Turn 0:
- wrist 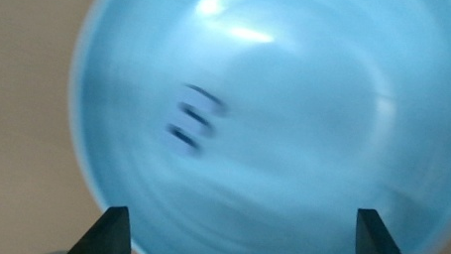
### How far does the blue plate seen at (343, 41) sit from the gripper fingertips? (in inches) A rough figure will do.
4

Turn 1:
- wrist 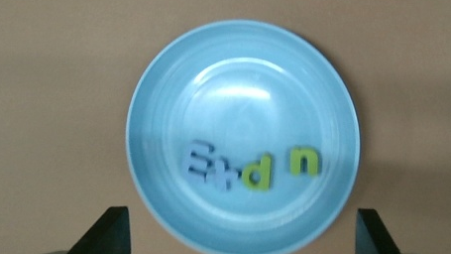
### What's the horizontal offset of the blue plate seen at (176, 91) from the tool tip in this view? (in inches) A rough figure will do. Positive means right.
-3

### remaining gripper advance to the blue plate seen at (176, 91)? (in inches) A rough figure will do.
7

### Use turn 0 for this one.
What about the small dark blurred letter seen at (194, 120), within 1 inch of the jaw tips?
no

